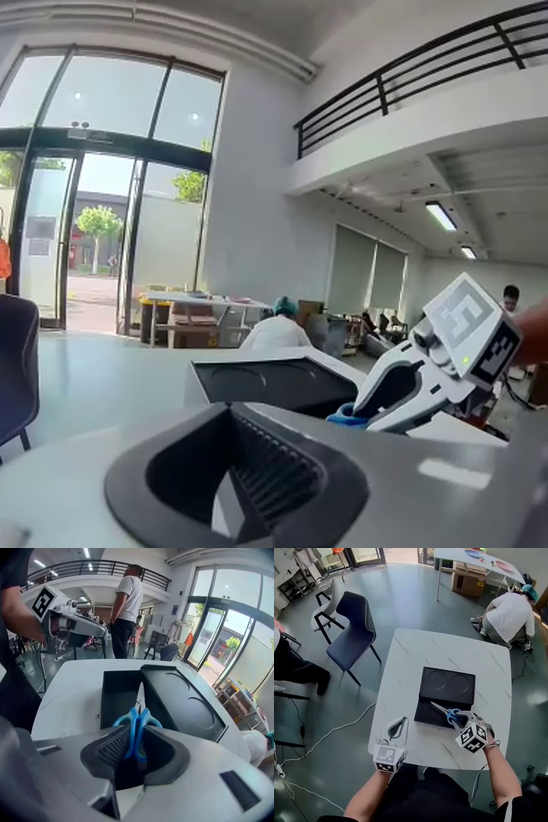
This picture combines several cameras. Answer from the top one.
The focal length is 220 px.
### distance from camera to the container seen at x=273, y=382? Measure in m. Digits only.
0.31

### distance from camera to the spot at x=418, y=403? Measure in m. Digits only.
0.19

### distance from camera to the spot at x=68, y=172? Measure in m. Digits only.
1.95

### distance from camera to the spot at x=78, y=194? Measure in m. Digits only.
2.08

### distance from camera to the spot at x=266, y=99? Measure in m. Digits only.
3.31

### distance from camera to the spot at x=175, y=314? Measure in m. Digits only.
2.24

### Estimate depth: the spot at x=230, y=386. Measure in m. Digits only.
0.27

